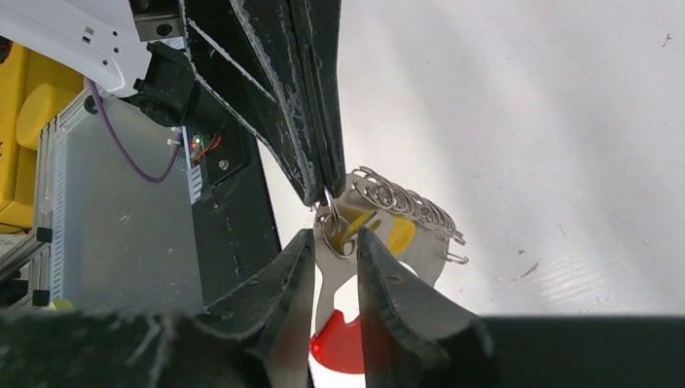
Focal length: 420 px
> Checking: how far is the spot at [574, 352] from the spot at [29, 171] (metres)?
My estimate is 2.629 meters.
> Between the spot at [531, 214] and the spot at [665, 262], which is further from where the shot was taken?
Looks like the spot at [531, 214].
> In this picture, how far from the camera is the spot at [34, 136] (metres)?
The spot at [34, 136] sits about 2.018 meters away.
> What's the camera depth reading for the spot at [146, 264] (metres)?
The camera is 0.618 meters from the spot at [146, 264].
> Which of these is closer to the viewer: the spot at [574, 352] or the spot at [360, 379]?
That's the spot at [574, 352].
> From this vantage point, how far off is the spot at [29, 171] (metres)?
About 2.106 meters.
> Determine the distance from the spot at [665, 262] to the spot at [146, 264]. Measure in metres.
Around 0.614 meters, point to point.
